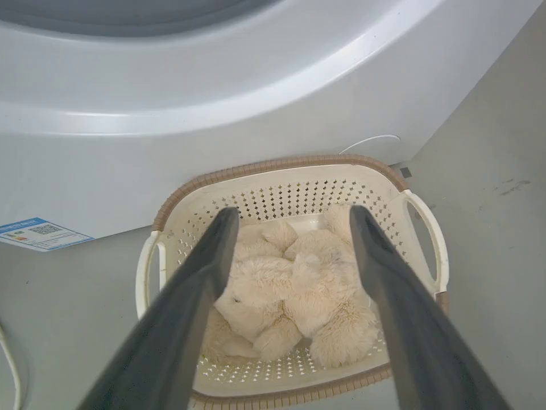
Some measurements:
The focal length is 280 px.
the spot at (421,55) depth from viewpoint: 231 millimeters.
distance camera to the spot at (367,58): 223 millimeters.
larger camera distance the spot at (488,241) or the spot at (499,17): The spot at (488,241).
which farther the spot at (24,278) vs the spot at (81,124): The spot at (24,278).
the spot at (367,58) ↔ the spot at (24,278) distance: 575 millimeters.
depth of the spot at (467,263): 427 millimeters.
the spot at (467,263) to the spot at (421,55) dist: 356 millimeters.
